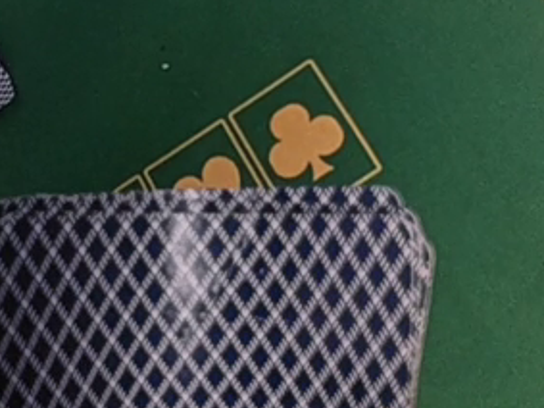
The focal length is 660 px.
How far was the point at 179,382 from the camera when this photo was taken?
76 millimetres

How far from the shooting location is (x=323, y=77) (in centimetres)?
26.8

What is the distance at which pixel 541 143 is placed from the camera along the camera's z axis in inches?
9.68

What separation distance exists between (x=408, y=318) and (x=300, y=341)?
0.014 metres

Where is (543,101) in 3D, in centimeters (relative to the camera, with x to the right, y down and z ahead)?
(10.9, -3.8, 24.6)

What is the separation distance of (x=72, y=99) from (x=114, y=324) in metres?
0.242

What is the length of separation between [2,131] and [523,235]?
244mm

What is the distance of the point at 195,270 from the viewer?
7.6cm

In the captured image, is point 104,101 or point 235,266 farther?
point 104,101

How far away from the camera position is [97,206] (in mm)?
75

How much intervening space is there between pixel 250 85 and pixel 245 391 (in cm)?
21.2

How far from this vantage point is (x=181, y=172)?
281 mm

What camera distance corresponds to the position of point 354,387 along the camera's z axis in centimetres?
7.8

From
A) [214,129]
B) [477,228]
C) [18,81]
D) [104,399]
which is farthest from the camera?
[18,81]

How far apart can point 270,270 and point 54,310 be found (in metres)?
0.026

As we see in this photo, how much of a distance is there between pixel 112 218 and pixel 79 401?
23mm

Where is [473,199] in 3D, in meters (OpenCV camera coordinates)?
(0.080, -0.001, 0.252)

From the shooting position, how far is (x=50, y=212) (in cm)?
7.4

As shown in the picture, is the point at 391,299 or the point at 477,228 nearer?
the point at 391,299

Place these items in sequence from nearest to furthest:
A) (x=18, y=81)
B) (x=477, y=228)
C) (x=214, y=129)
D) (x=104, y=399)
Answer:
(x=104, y=399)
(x=477, y=228)
(x=214, y=129)
(x=18, y=81)

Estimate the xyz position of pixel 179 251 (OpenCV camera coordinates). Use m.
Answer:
(-0.011, 0.006, 0.076)

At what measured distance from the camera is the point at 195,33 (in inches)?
11.12

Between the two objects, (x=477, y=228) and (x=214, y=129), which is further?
(x=214, y=129)
